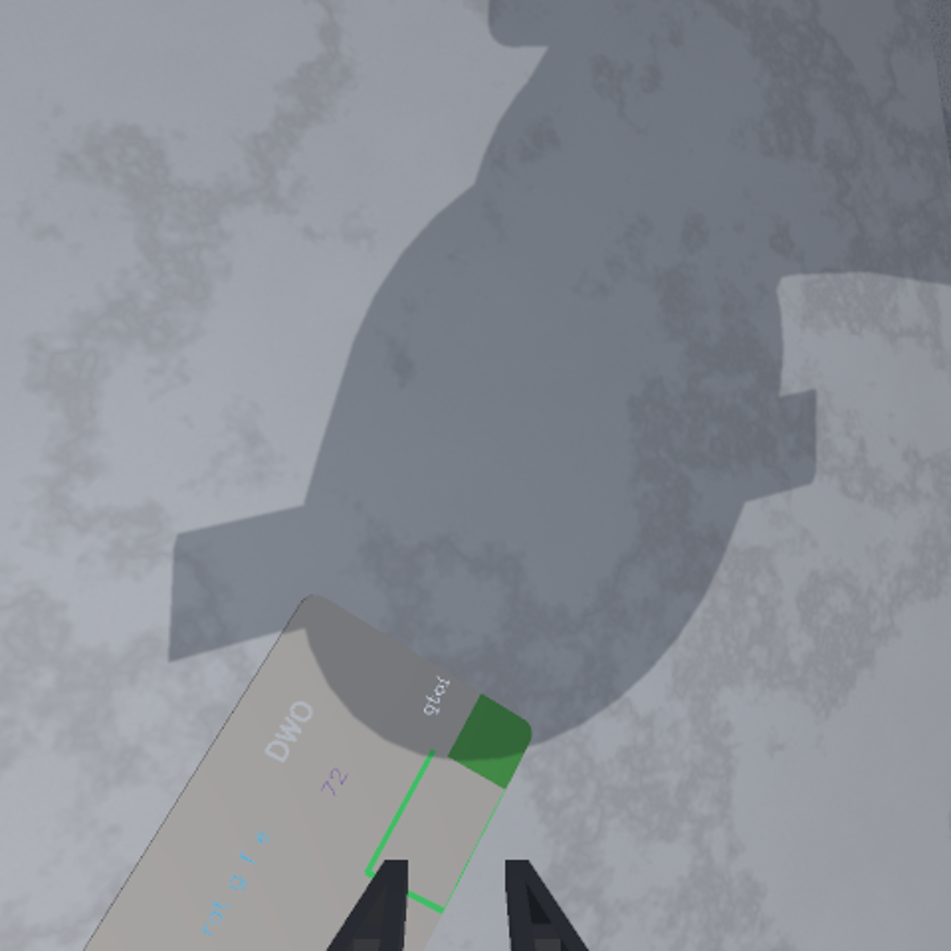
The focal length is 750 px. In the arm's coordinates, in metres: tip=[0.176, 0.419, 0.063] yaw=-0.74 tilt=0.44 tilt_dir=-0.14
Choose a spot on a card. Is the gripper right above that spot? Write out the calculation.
Card: pixel (321, 799)
Where the gripper would land: (391, 798)
Error right in the image ≈ -0.013 m
Error up in the image ≈ 0.001 m
Image right, in the arm's axes = (cos(yaw), sin(yaw)) = (cos(-0.74), sin(-0.74)) = (0.738, -0.674)
Image up, in the arm's axes = (-sin(yaw), cos(yaw)) = (0.674, 0.738)
Move = error right × image right + error up × image up = -0.013 × (0.738, -0.674) + 0.001 × (0.674, 0.738) = (-0.009, 0.010) m
New position = tip + move = (0.176, 0.419) + (-0.009, 0.010) = (0.167, 0.429) m
Distance to move = √((-0.009)² + 0.010²) = 0.013 m
Lined up (within 0.02 m)? 0.013 < 0.02, so yes
